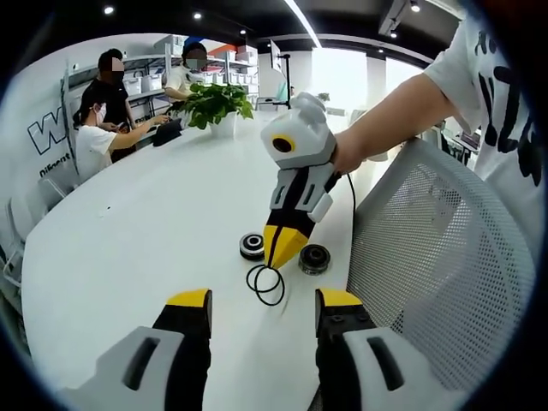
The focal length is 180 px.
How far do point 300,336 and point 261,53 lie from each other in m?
5.641

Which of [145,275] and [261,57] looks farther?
[261,57]

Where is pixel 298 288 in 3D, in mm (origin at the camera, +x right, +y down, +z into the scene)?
(33, 100, 211)

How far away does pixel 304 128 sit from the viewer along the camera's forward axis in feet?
0.578

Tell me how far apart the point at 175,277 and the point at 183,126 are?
4.413ft

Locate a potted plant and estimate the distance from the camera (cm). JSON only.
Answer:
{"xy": [215, 103], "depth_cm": 69.3}

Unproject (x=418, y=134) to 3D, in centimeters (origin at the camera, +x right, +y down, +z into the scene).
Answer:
(25.0, -12.9, 21.5)

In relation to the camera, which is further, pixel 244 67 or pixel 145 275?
pixel 244 67

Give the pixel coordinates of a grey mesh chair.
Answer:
(428, 248)

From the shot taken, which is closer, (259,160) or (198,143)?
(259,160)

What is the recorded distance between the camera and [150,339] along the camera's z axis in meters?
0.046

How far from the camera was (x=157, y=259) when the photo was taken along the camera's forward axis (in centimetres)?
24.7

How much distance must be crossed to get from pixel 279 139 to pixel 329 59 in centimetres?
529.6

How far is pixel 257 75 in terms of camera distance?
3.518m

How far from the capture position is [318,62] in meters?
3.548

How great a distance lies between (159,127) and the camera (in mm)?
811

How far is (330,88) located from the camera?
12.465 feet

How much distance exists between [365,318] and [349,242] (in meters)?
0.217

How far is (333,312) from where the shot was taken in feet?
0.253
